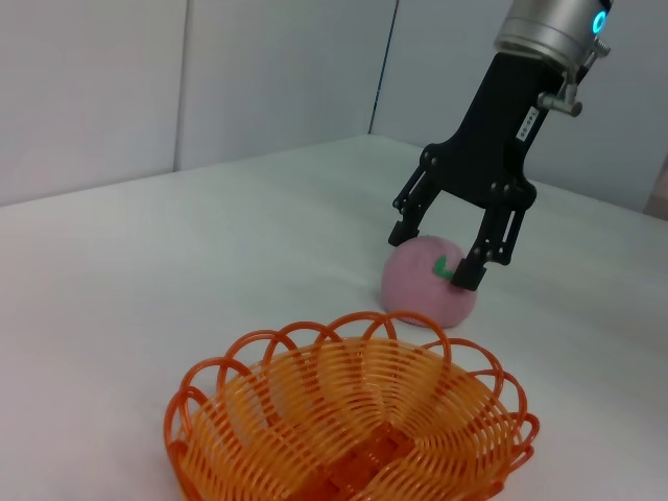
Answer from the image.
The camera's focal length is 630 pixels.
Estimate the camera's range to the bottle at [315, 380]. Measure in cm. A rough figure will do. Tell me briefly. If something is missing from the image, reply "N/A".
N/A

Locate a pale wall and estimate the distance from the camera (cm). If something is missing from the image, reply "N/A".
[209, 82], 58 centimeters

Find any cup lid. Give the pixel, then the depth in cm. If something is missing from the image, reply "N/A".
N/A

